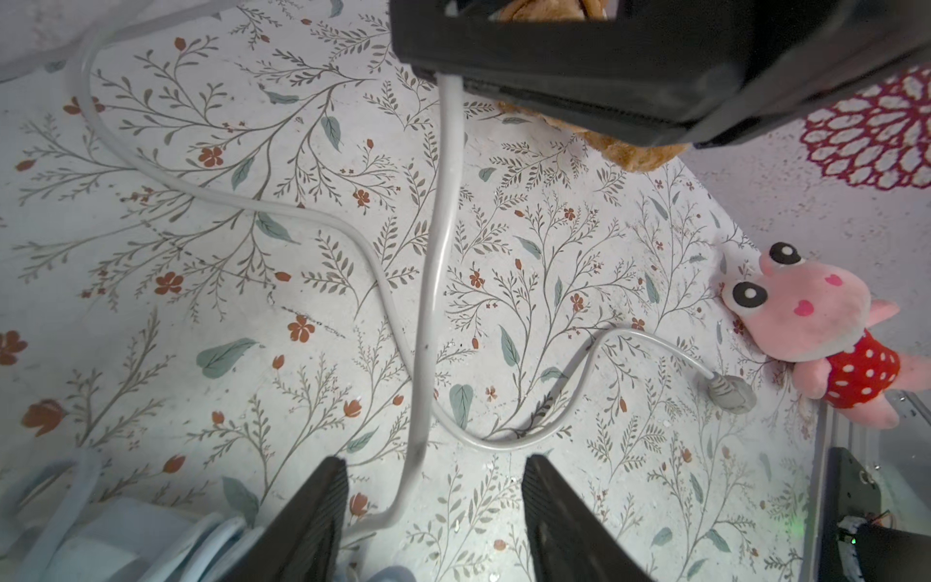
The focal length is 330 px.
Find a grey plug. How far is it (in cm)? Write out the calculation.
Position in the image: (732, 395)
Edges: (708, 390), (756, 399)
Size in pixels = √((756 - 708)² + (399 - 390)²) = 49 px
Actual size ≈ 4.6 cm
Depth = focal length · actual size / size in pixels = 330 · 4.6 / 49 = 31.0 cm
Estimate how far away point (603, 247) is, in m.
0.335
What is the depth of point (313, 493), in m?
0.074
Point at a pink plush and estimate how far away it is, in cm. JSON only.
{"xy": [806, 310], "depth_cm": 34.3}
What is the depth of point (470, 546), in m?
0.215
